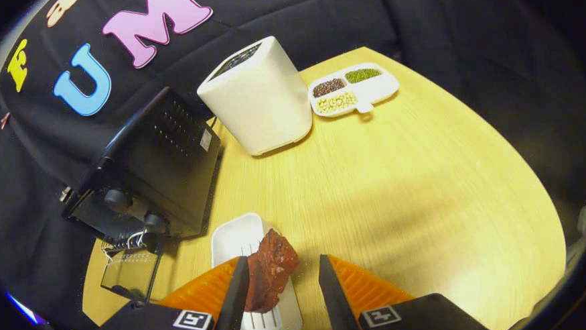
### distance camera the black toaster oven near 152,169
243 mm

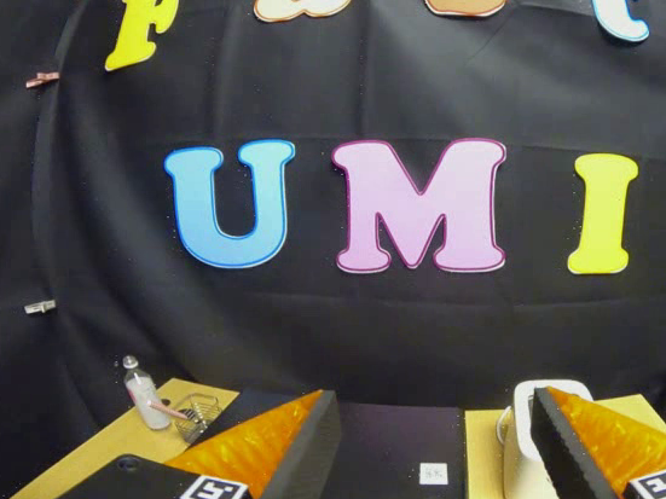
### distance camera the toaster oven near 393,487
324 mm

